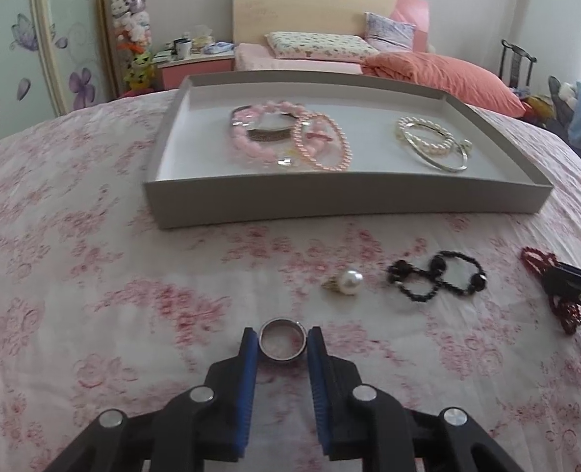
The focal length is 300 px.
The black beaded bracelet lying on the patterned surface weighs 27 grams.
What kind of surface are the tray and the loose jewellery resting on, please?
A white surface with a pinkish-red floral pattern
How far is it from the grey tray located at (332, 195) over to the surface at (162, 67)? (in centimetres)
186.1 centimeters
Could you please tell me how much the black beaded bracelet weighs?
The black beaded bracelet weighs 27 grams.
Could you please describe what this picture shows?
A dark two-fingered gripper is positioned at a small silvery ring on a pink-and-white patterned surface, with other jewellery nearby and a grey-rimmed white tray holding bracelets and similar pieces behind it.
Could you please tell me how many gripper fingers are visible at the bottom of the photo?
Two fingers
